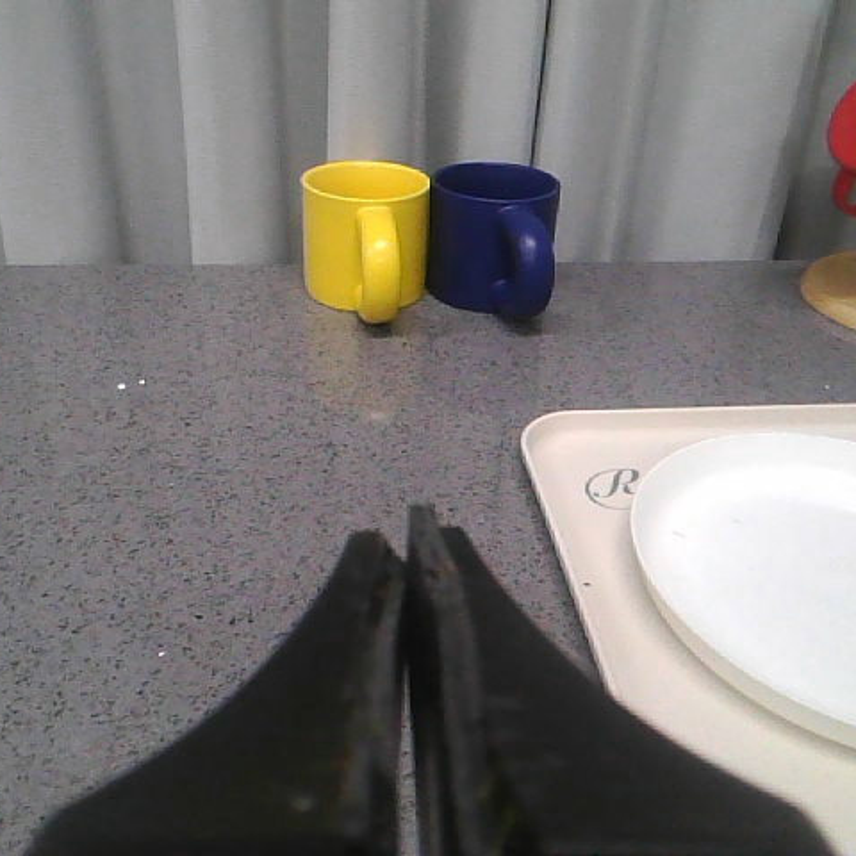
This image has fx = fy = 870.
how wide the yellow mug is? Answer: 3.3 in
